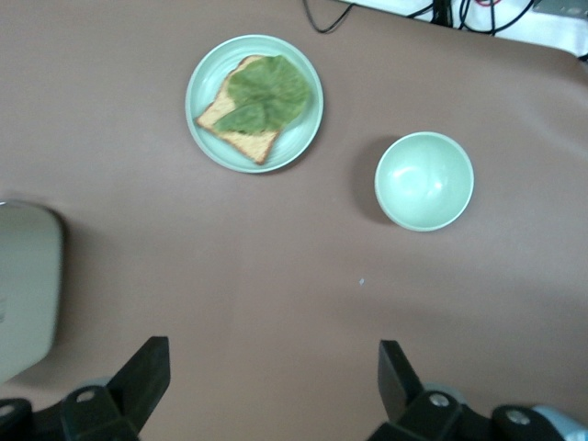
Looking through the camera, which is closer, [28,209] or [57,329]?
[28,209]

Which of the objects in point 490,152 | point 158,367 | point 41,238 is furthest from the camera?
point 490,152

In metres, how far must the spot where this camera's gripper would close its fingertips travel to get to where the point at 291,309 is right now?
0.400

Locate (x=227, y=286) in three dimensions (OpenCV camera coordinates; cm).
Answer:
(-10.9, 9.7, 55.9)

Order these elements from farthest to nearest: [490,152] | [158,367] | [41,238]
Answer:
[490,152] > [41,238] > [158,367]

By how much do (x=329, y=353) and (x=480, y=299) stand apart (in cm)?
24.9

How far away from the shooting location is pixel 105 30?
1.784 ft

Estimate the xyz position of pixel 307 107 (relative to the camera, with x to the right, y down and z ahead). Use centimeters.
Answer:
(1.6, -17.6, 53.2)

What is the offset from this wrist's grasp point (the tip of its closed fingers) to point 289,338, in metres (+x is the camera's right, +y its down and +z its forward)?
(-0.001, 0.118, 0.397)

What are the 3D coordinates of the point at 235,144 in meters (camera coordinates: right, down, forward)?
(-0.091, -0.118, 0.527)

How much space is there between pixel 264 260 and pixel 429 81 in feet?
1.219

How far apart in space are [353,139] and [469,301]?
0.310 metres

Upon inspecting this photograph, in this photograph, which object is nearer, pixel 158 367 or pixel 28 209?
pixel 158 367

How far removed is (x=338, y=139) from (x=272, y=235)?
0.588ft

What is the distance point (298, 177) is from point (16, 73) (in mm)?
468

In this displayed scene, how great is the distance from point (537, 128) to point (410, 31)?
0.243 meters

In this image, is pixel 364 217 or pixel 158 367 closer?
pixel 158 367

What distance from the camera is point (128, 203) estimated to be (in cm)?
55.7

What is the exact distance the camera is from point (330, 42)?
0.536m

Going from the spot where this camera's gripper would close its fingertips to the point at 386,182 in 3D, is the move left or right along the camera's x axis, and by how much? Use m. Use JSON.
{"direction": "right", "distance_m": 0.142}

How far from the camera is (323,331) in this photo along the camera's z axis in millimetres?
559

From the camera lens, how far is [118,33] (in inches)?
21.40

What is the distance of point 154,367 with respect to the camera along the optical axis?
137 millimetres

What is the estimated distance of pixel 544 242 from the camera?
54.4 centimetres

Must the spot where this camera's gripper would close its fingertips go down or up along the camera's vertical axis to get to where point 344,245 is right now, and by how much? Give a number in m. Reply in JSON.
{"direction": "up", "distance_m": 0.029}

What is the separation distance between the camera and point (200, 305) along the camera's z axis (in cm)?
56.2

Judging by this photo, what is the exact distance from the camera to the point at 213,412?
0.570 meters
